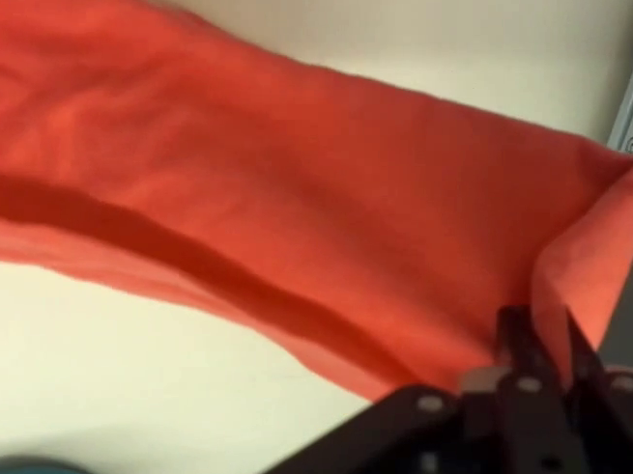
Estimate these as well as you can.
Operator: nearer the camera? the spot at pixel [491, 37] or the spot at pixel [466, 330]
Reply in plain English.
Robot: Of the spot at pixel [466, 330] and the spot at pixel [491, 37], the one nearer the lens is the spot at pixel [466, 330].
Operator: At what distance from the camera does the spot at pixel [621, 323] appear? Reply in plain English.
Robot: Looking through the camera, the spot at pixel [621, 323] is about 39.7 centimeters away.
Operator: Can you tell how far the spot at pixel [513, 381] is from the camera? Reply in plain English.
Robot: In this image, the depth of the spot at pixel [513, 381] is roughly 12.4 centimeters.
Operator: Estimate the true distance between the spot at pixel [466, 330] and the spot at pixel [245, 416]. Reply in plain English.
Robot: Straight-line distance, the spot at pixel [466, 330] to the spot at pixel [245, 416]: 31.2 centimeters.
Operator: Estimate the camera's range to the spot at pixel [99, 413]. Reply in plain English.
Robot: The spot at pixel [99, 413] appears at a camera distance of 41.9 centimeters.
